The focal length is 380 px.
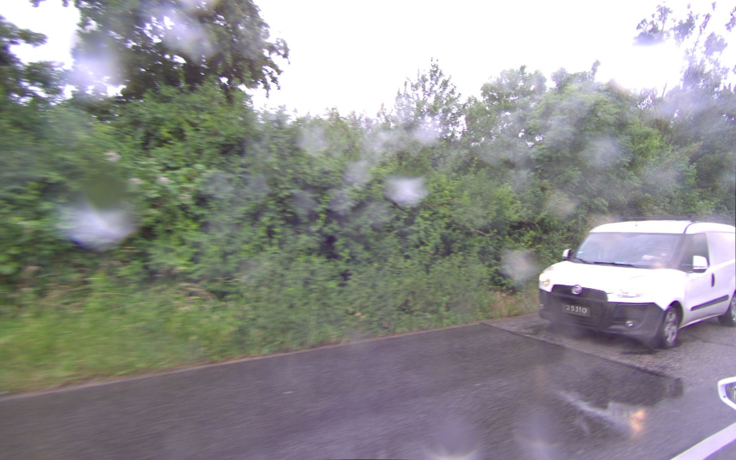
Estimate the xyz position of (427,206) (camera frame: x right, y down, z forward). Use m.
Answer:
(1.04, -0.46, 6.87)

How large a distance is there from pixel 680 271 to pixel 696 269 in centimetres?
60

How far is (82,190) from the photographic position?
16.6ft

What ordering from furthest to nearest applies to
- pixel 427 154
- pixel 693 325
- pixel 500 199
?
1. pixel 427 154
2. pixel 500 199
3. pixel 693 325

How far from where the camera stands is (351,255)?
614cm

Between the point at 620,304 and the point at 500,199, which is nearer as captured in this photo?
the point at 620,304

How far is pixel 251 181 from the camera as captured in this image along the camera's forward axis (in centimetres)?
596

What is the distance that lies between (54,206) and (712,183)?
28299mm

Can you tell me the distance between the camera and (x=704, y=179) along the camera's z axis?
70.9 feet

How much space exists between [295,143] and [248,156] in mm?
918

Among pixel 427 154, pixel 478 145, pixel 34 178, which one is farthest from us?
pixel 478 145

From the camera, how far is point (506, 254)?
790 centimetres

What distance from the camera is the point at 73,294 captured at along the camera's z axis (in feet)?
15.1

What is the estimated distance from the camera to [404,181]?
7442mm

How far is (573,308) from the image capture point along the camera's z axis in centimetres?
539

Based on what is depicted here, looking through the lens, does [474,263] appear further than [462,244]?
No

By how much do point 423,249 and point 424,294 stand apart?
3.37 ft

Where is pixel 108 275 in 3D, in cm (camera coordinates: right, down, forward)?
(-340, 53, 490)

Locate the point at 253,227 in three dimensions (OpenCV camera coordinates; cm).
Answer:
(-172, -8, 555)

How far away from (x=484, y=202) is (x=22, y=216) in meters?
7.68

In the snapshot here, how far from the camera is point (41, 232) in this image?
4.34 m

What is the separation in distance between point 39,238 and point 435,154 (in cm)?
864

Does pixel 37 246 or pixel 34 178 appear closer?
pixel 37 246
